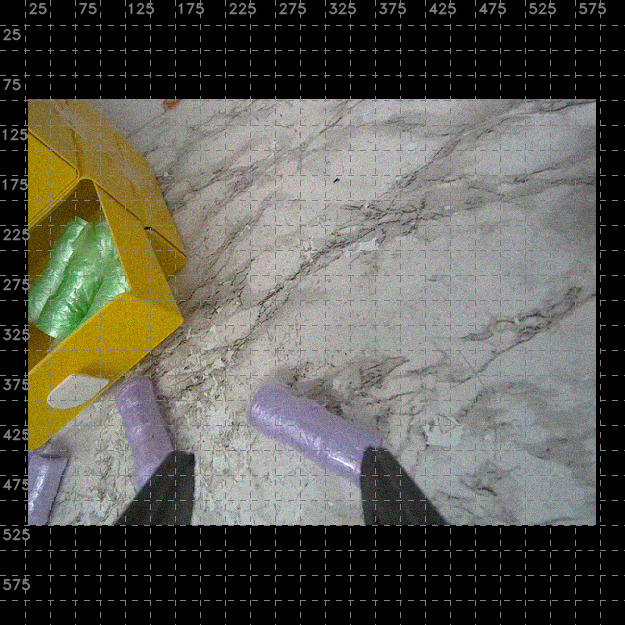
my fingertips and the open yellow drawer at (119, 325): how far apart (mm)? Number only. 186
